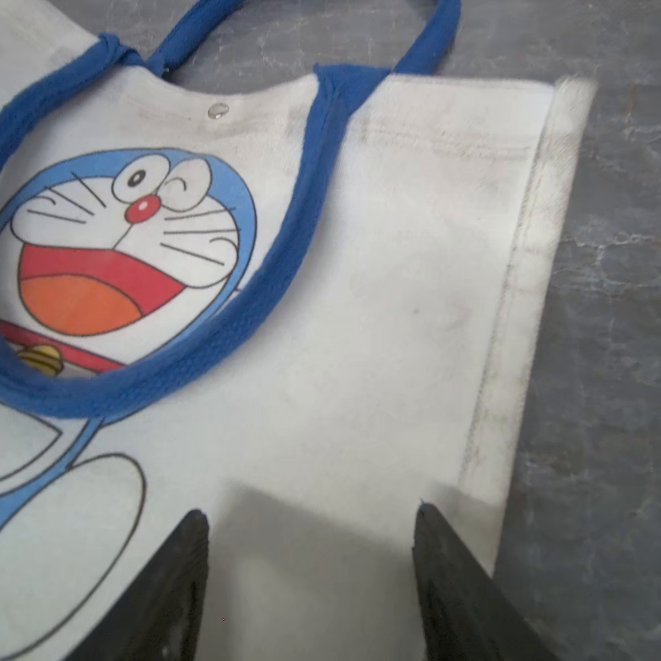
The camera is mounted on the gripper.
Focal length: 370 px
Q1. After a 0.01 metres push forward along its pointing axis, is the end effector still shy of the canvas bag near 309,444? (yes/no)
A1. Yes.

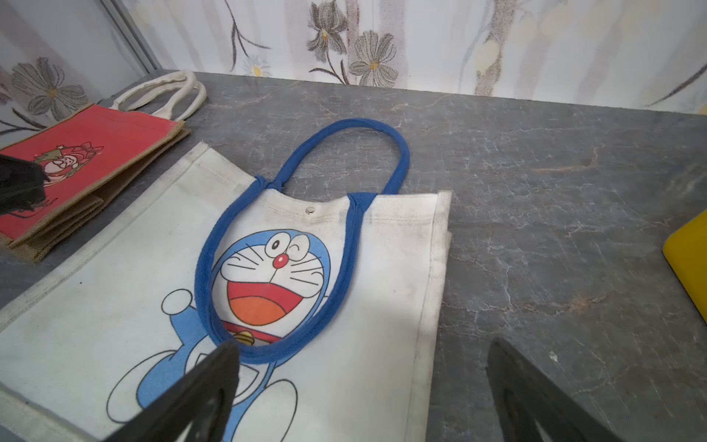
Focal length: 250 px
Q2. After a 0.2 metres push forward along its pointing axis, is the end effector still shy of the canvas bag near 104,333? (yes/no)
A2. No.

